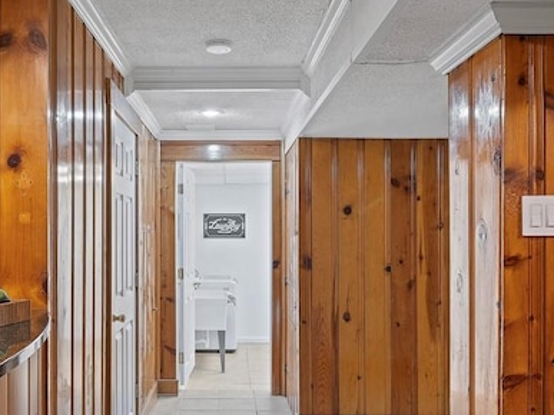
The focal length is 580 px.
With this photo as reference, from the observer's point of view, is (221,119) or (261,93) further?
(221,119)

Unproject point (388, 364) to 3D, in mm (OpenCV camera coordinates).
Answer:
(774, 1099, 4130)

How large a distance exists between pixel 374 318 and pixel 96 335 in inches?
83.8

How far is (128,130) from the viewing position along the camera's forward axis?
11.8 ft

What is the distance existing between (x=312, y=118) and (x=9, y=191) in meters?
1.96

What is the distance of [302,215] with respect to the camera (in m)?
4.16

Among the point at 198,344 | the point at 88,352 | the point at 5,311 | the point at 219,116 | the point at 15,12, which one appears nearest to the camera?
the point at 5,311

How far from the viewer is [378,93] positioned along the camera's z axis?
2874 mm

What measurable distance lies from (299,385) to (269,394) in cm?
117

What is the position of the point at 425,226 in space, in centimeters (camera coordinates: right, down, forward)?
(102, 14, 420)

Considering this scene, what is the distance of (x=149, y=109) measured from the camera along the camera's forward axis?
4063 mm

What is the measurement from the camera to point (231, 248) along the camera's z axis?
26.8 ft

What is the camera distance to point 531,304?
6.14 feet

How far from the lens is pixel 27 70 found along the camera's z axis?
1960mm

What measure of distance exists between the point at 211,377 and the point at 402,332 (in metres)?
2.43

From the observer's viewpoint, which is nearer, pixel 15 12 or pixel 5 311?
pixel 5 311

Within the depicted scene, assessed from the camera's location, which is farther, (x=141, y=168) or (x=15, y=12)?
(x=141, y=168)

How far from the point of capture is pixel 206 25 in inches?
106

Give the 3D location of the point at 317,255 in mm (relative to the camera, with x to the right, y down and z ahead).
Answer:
(275, 340, 4145)

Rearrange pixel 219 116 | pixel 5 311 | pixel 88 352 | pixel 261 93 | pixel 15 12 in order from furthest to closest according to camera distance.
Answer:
pixel 219 116
pixel 261 93
pixel 88 352
pixel 15 12
pixel 5 311

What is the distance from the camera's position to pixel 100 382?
111 inches

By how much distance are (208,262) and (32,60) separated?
6301 millimetres

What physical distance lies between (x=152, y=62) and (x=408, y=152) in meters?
1.91
